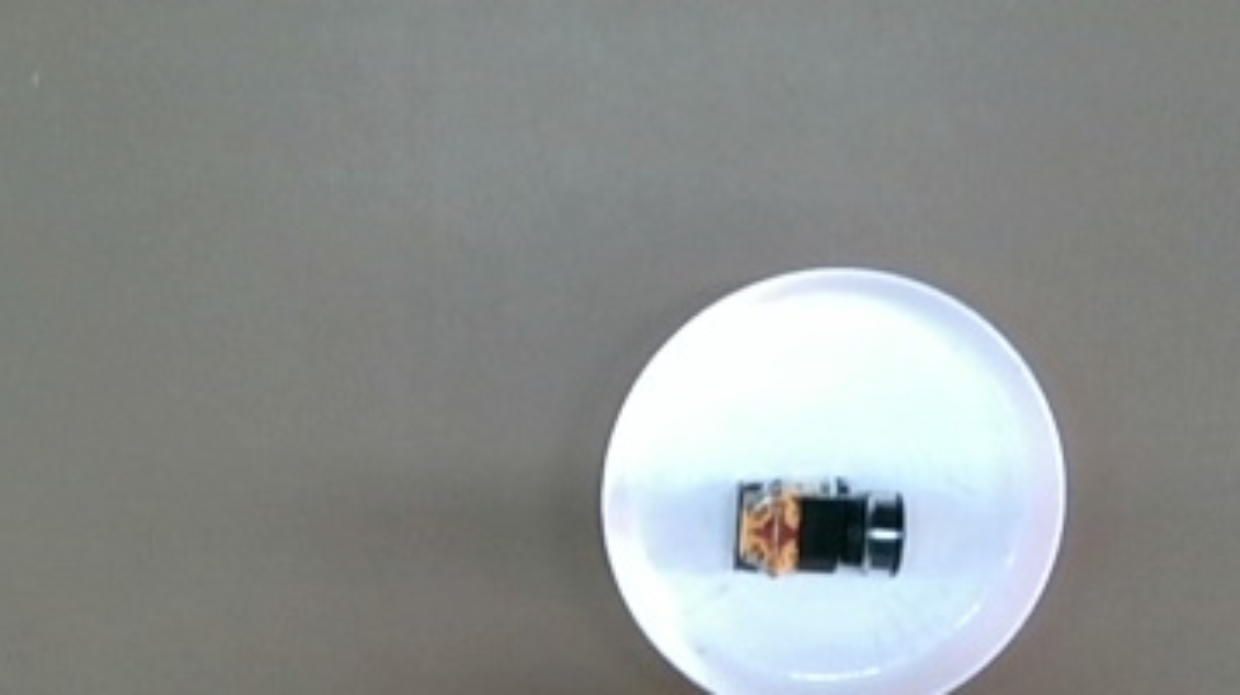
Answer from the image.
Can you estimate how wide the white round plate actually is, in mm? Format: JSON Answer: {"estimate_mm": 185}
